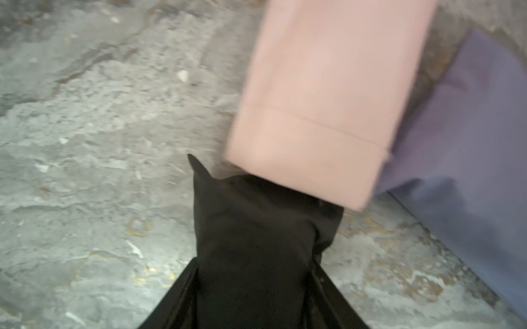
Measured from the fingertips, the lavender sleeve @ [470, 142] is 10.6 cm away.
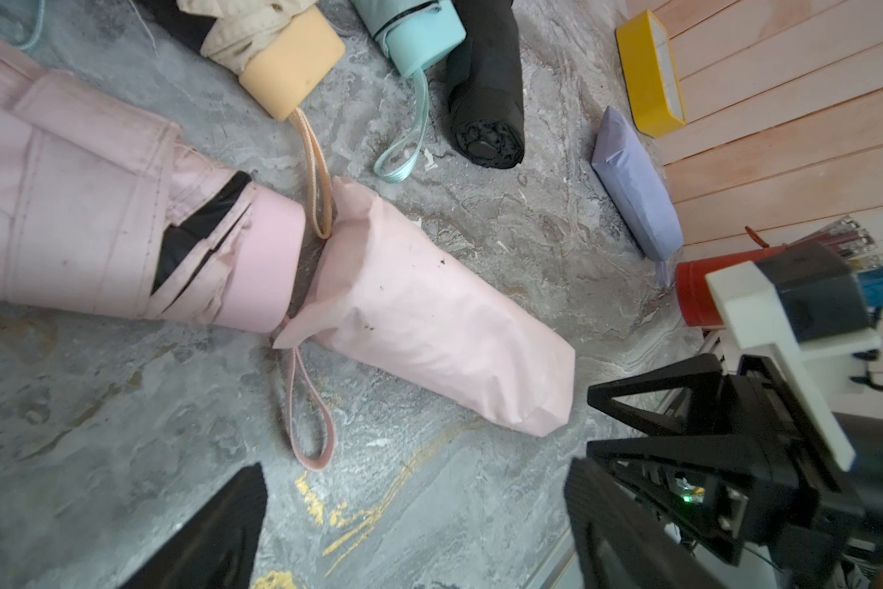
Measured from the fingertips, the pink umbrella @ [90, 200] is 11.1 cm away.
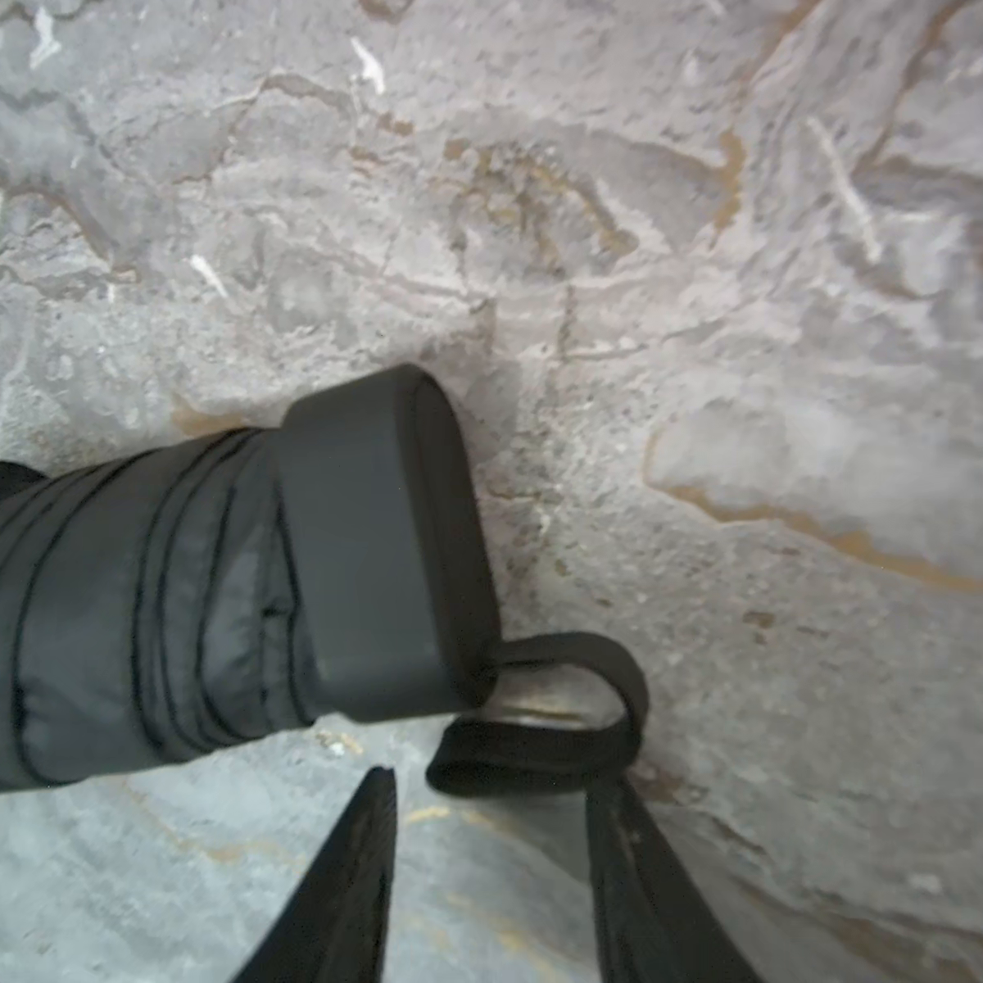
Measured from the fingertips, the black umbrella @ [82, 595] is 8.2 cm away.
